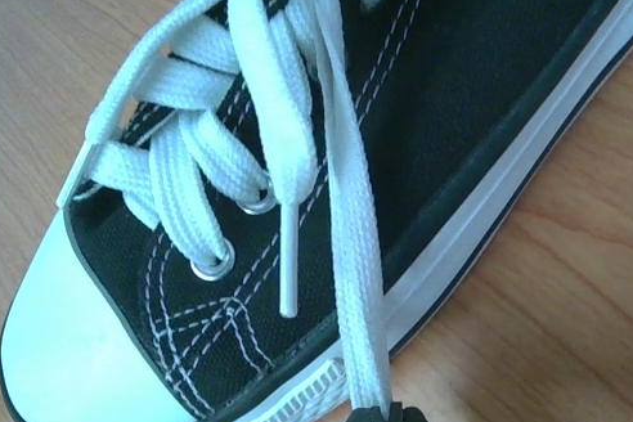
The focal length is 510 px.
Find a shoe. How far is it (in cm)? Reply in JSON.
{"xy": [171, 340], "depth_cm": 10.5}
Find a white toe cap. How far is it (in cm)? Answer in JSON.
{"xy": [80, 384], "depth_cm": 11.1}
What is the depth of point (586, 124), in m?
0.109
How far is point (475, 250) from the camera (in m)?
0.107
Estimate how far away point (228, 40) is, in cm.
10.0
